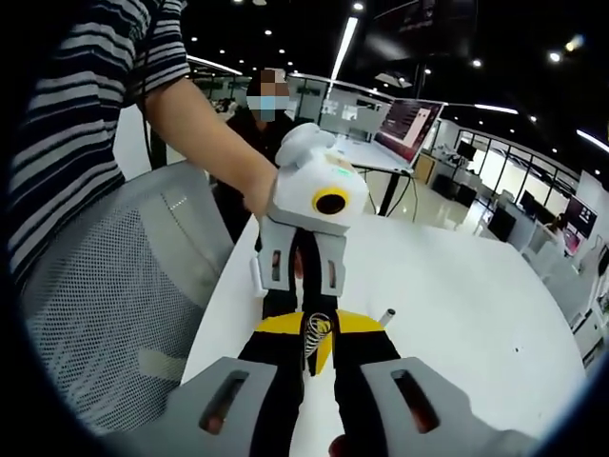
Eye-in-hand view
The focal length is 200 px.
1. Compute the norm of the vector from the spot at pixel (364, 94) to the spot at pixel (409, 153). (in millimetres)
5148
2. Depth reading at the spot at pixel (384, 375) (millimetres)?
48
3. Of the spot at pixel (409, 153) and the spot at pixel (364, 94), is the latter farther from the camera?
yes
4. What distance is there between the spot at pixel (364, 281) and the spot at pixel (240, 300) (millimetres)?
211
5. Looking at this photo, what's the depth of the spot at pixel (442, 188) (millimetres)?
4064
6. How far off is the spot at pixel (216, 249) from whoever took this picture (millimetres)?
317
